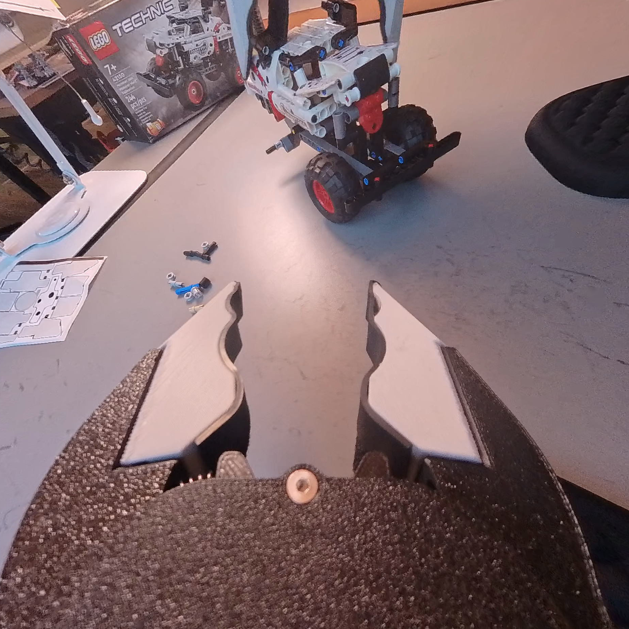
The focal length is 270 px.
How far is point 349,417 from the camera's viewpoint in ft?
0.530

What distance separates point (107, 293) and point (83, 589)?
0.973ft

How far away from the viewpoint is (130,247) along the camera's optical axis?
0.305 m

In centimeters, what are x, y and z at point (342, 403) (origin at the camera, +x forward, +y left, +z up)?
(16.7, -1.7, -5.4)

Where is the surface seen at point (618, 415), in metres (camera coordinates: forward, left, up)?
(0.134, -0.147, -0.048)

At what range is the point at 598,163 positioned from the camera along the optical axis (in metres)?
0.193

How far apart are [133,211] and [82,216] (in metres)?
0.074

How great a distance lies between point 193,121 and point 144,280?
1.124ft

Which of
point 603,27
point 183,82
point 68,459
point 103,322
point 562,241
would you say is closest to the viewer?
point 68,459

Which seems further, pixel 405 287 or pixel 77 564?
pixel 405 287

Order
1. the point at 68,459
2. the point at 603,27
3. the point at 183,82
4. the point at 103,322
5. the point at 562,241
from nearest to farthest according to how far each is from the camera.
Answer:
the point at 68,459, the point at 562,241, the point at 103,322, the point at 603,27, the point at 183,82

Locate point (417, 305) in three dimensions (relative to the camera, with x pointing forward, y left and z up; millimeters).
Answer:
(189, -71, 7)

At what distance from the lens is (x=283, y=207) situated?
0.278 m

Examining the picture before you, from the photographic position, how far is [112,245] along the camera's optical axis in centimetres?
31.6

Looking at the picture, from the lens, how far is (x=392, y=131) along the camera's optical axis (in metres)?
0.210

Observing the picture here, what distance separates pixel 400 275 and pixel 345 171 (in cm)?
8.9

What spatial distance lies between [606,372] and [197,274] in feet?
0.958

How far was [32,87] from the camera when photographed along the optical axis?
1.174 meters

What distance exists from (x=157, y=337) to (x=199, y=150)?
305mm

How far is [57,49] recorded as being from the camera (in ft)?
4.381

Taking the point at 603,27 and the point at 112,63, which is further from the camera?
the point at 112,63

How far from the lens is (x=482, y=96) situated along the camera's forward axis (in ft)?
0.973

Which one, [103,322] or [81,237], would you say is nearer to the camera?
[103,322]
